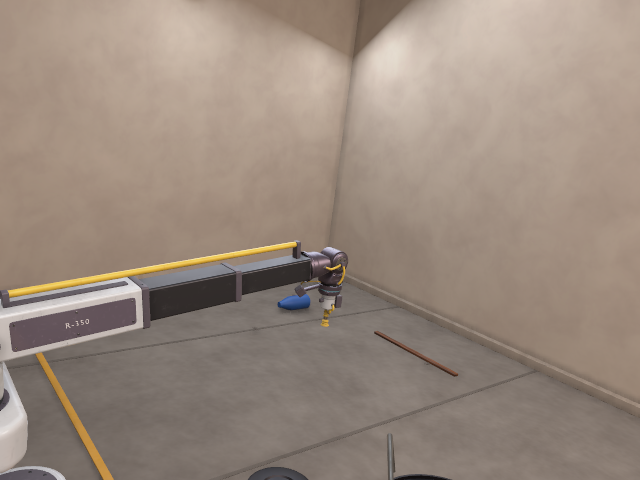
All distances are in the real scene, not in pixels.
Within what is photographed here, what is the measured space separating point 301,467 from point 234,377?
0.685 metres

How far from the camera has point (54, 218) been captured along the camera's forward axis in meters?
3.102

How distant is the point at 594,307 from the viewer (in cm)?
277.0

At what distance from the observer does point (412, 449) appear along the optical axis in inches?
82.28

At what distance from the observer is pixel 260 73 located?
3.677 metres

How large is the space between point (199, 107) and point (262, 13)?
758mm

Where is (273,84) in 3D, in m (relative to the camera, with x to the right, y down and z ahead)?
(-0.320, -1.069, 3.758)

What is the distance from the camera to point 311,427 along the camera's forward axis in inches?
84.72

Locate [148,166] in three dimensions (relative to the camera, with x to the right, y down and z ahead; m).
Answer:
(-1.054, -0.452, 3.362)

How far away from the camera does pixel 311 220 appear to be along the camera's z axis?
13.959ft

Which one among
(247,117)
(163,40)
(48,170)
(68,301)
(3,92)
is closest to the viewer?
(68,301)

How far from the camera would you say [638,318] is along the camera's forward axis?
2609 millimetres

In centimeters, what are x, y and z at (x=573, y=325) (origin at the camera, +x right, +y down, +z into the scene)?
(132.5, 44.7, 285.8)

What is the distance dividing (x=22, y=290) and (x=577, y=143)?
8.712 ft

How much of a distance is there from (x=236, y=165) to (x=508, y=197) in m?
1.777

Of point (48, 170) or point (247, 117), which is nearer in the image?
point (48, 170)

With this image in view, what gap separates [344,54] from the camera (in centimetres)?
406.4

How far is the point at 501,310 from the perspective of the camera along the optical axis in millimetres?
3191

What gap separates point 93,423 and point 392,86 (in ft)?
9.333

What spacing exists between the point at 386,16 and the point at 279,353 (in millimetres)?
2479

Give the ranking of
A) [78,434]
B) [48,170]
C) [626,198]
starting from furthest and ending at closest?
[48,170] > [626,198] > [78,434]

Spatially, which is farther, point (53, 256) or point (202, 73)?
point (202, 73)

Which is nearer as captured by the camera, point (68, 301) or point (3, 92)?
point (68, 301)
